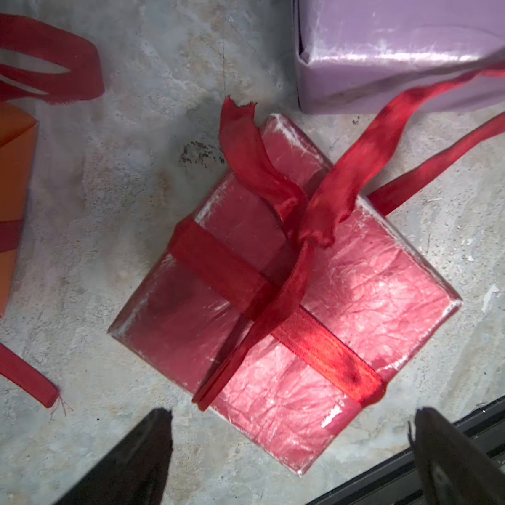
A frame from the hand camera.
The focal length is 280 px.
Along the approach direction, how far is the glossy red gift box at x=356, y=280 past the fingertips? Tell me briefly.

6.2 cm in the pointing direction.

Compute the distance between the fingertips and the red ribbon at x=375, y=144. Tell me briefly.

Something like 11.5 cm.

In the left-right direction, how far is the glossy red gift box at x=356, y=280 from the fingers? Tell me briefly.

Around 3.3 cm right.

